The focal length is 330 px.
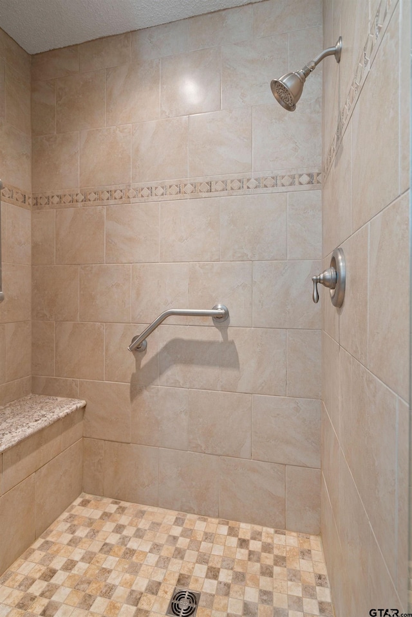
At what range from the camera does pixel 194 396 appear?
5.06ft

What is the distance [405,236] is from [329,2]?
1.23 m

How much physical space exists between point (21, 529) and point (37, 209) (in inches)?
58.4

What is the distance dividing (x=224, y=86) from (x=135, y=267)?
904 millimetres

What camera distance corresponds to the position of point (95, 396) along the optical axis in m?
1.69

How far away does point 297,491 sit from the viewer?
1.43m

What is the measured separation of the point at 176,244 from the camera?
1550mm

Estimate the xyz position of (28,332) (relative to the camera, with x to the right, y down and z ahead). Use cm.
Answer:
(-94, 13, 177)

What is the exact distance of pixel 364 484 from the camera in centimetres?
72

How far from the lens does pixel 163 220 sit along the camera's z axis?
1.57 m

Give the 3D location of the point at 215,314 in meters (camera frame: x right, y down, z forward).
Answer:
(0.04, 0.03, 1.44)

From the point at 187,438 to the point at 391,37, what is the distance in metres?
1.51

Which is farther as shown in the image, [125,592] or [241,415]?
[241,415]

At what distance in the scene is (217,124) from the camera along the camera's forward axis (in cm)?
149

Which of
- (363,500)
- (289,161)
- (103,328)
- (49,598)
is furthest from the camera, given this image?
(103,328)

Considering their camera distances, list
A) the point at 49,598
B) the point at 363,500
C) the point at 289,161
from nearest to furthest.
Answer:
the point at 363,500
the point at 49,598
the point at 289,161

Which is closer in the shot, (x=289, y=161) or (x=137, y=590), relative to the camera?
(x=137, y=590)

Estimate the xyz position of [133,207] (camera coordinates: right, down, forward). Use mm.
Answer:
(-349, -489, 1609)

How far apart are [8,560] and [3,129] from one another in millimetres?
1860

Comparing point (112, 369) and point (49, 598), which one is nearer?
point (49, 598)

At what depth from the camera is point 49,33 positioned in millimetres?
1618

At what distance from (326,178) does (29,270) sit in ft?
4.97

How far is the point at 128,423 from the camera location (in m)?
1.64
